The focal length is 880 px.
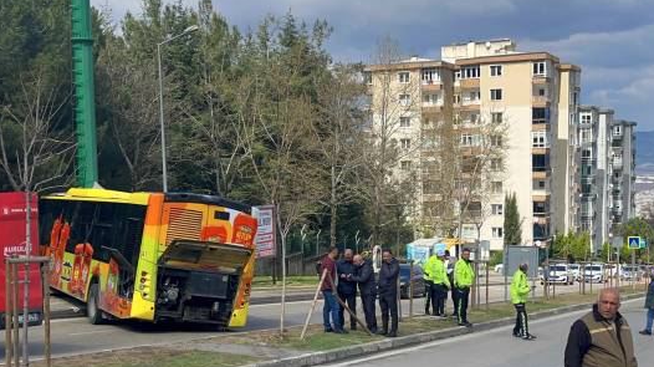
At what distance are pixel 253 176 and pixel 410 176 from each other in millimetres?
9696

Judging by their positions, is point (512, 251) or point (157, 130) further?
point (157, 130)

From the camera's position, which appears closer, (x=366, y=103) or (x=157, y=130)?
(x=157, y=130)

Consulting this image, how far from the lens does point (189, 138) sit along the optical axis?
45889 millimetres

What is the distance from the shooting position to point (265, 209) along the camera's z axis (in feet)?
54.4

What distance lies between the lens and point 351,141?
159 feet

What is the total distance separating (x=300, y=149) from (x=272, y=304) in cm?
1956

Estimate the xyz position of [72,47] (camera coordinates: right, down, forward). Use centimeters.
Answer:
(-925, -493, 3200)

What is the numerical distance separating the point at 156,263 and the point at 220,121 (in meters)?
30.5

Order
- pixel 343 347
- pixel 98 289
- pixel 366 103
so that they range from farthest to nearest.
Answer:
pixel 366 103 > pixel 98 289 > pixel 343 347

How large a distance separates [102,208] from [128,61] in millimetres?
24898

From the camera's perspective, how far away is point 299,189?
154ft

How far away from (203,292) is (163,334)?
4.14 ft

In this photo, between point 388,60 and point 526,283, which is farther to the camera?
point 388,60

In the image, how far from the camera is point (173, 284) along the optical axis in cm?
1828

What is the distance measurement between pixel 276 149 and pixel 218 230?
30.3 metres

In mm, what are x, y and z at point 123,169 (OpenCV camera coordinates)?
(-9260, -624, 39973)

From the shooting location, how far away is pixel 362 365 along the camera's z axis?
49.2 ft

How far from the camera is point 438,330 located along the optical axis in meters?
20.8

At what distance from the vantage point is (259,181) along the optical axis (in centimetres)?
4739

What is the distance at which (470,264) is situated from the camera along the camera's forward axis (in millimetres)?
22614

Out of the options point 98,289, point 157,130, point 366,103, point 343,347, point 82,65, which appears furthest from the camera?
point 366,103

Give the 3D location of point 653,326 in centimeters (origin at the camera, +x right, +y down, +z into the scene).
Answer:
(924, 406, 2528)
